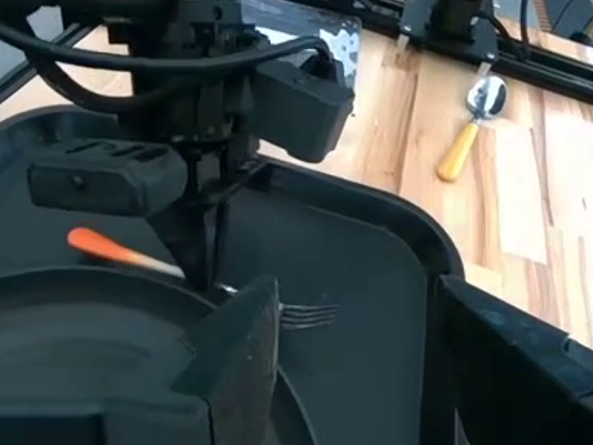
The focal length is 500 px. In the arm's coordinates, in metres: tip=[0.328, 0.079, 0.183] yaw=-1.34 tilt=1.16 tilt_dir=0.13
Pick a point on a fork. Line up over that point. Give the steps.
Fork: at (300, 318)
Spot straight below the gripper: below the image
Offset right in the image ≈ 0.023 m
Offset up in the image ≈ 0.114 m
Image right, in the arm's axes = (cos(yaw), sin(yaw)) = (cos(-1.34), sin(-1.34)) = (0.229, -0.973)
Image up, in the arm's axes = (-sin(yaw), cos(yaw)) = (0.973, 0.229)
Move = offset right × image right + offset up × image up = 0.023 × (0.229, -0.973) + 0.114 × (0.973, 0.229) = (0.116, 0.004) m
Target = tip + move = (0.328, 0.079) + (0.116, 0.004) = (0.444, 0.083) m
Distance to move = √(0.116² + 0.004²) = 0.116 m
Already lined up (within 0.02 m)? 0.116 ≥ 0.02, so no
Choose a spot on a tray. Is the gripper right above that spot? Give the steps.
Tray: at (352, 246)
Spot straight below the gripper: below the image
Offset right in the image ≈ 0.061 m
Offset up in the image ≈ 0.181 m
Image right, in the arm's axes = (cos(yaw), sin(yaw)) = (cos(-1.34), sin(-1.34)) = (0.229, -0.973)
Image up, in the arm's axes = (-sin(yaw), cos(yaw)) = (0.973, 0.229)
Move = offset right × image right + offset up × image up = 0.061 × (0.229, -0.973) + 0.181 × (0.973, 0.229) = (0.190, -0.018) m
Target = tip + move = (0.328, 0.079) + (0.190, -0.018) = (0.518, 0.061) m
Distance to move = √(0.190² + (-0.018)²) = 0.191 m
Lined up (within 0.02 m)? 0.191 ≥ 0.02, so no
